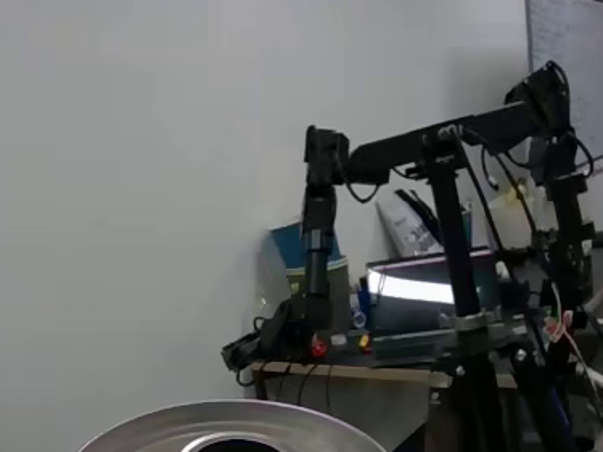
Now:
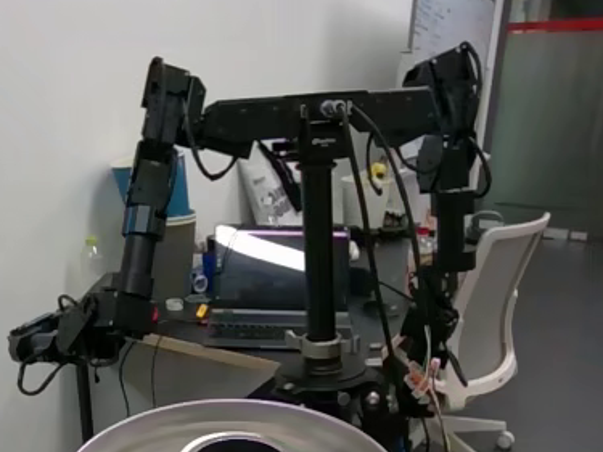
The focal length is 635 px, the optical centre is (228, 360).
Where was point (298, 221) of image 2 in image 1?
[440, 247]
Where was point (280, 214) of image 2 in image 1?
[425, 249]
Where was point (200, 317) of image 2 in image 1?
[363, 346]
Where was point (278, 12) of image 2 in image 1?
[396, 70]
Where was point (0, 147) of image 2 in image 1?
[180, 227]
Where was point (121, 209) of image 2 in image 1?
[281, 263]
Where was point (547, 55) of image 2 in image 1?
out of view
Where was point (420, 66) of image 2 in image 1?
[516, 87]
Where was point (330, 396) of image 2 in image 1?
[482, 356]
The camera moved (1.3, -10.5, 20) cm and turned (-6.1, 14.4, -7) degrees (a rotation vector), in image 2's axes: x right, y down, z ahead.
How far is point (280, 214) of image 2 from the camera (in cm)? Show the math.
Match in image 1: (425, 249)
Lens distortion: small
With the camera's turn undone = (425, 249) rotated by (6.1, -14.4, 7) degrees = (278, 199)
Disparity in y = 199 - 214 = -15 px
Pixels from centre = 199 - 360 = -161 px
Depth = (focal length · move down - pixels from centre · move ahead) / disparity = (635 · (-10.5) - (-161) · 20) / (-15) = (-6667.5 - (-3220)) / (-15) = -3447.5 / (-15) = 229.8 cm
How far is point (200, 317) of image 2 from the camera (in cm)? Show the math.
Match in image 1: (363, 346)
Lens distortion: small
With the camera's turn undone = (363, 346) rotated by (6.1, -14.4, 7) degrees = (207, 285)
Disparity in y = 285 - 317 = -32 px
Pixels from centre = 285 - 360 = -75 px
Depth = (focal length · move down - pixels from centre · move ahead) / disparity = (635 · (-10.5) - (-75) · 20) / (-32) = (-6667.5 - (-1500)) / (-32) = -5167.5 / (-32) = 161.5 cm
